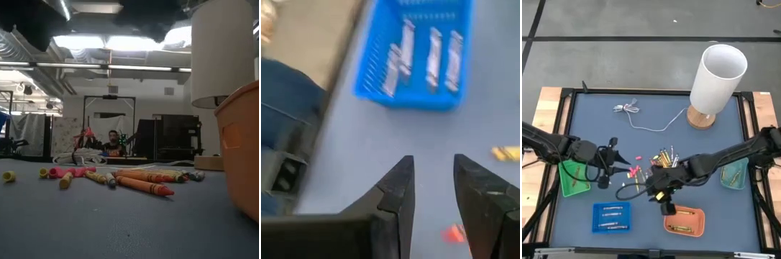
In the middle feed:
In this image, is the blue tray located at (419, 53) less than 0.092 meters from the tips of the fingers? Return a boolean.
false
